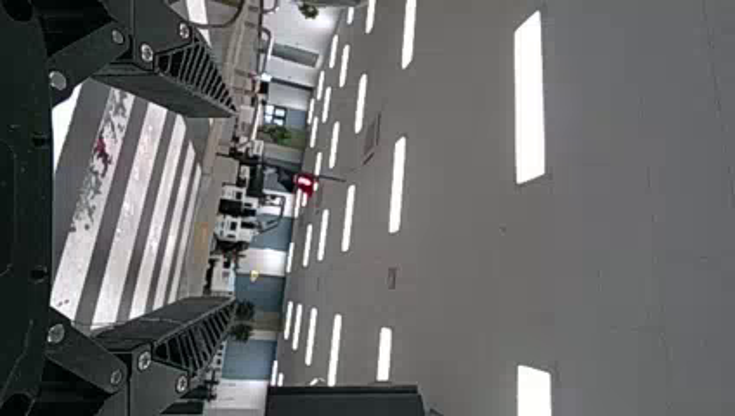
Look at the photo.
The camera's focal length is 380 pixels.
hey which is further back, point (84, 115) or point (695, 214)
point (84, 115)
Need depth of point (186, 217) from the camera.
5.41 m
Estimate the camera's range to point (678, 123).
1.64 m
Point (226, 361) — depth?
11.67 m
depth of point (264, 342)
12.08 m
